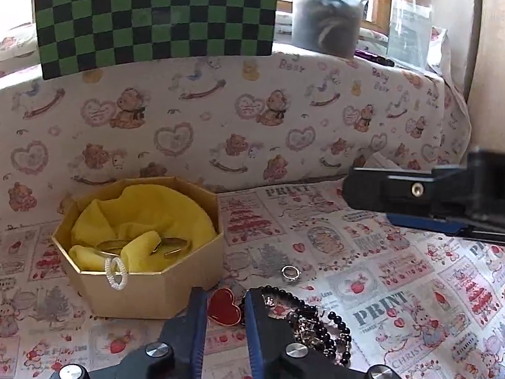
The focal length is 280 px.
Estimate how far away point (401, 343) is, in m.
0.155
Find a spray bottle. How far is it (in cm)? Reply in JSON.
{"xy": [410, 17], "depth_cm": 26.5}
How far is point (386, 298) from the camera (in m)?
0.185
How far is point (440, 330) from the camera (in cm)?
15.7
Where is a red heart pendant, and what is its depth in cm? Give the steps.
Location: (224, 307)
Edge pixels: (225, 287), (225, 325)
Size in pixels = 325 - 287 = 38 px
Physical size ≈ 2.5 cm
Depth = focal length * physical size / size in pixels = 280 * 2.5 / 38 = 18.4 cm
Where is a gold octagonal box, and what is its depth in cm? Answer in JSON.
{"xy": [141, 284], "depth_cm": 15.2}
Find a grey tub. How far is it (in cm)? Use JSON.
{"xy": [330, 26], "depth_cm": 23.4}
